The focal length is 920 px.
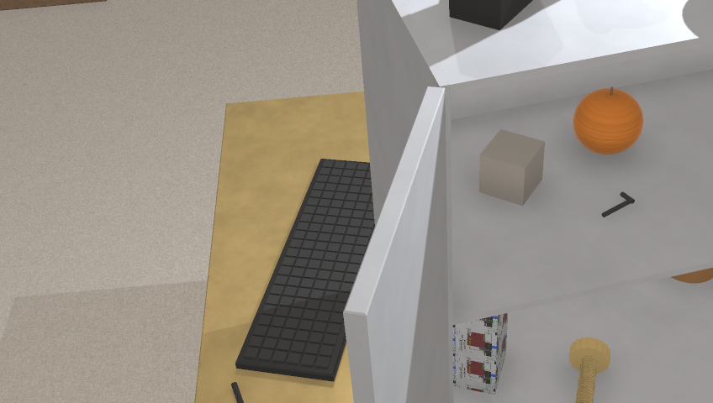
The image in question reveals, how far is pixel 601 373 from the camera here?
1133 millimetres

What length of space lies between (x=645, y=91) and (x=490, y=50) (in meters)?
0.468

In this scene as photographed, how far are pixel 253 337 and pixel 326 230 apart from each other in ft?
0.731

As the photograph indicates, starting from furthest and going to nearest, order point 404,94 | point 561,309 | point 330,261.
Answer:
point 330,261 → point 561,309 → point 404,94

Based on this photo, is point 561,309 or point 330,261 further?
point 330,261

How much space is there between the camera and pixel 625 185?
99.9cm

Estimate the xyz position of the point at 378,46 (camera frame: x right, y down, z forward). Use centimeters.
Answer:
(2.2, -15.4, 91.6)

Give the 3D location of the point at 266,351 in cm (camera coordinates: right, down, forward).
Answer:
(-11.6, 19.3, 118.8)

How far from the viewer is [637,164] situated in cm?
102.4

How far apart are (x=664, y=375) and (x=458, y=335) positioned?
26.7 cm

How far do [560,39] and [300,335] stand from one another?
60.3 cm

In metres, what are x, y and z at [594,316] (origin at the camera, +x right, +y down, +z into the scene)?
(0.310, 0.149, 1.205)

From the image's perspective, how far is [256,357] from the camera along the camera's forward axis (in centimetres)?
118.2

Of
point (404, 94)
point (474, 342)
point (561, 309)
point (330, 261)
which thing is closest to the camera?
point (404, 94)

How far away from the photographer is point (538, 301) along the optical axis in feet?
2.891

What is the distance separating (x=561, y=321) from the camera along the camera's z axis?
47.33 inches

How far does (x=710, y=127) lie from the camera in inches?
42.01

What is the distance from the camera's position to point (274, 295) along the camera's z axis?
126.4 centimetres

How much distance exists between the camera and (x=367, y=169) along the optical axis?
1.465m

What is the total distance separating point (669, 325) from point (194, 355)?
1293 mm

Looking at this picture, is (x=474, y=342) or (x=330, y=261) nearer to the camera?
(x=474, y=342)

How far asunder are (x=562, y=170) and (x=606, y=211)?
85mm
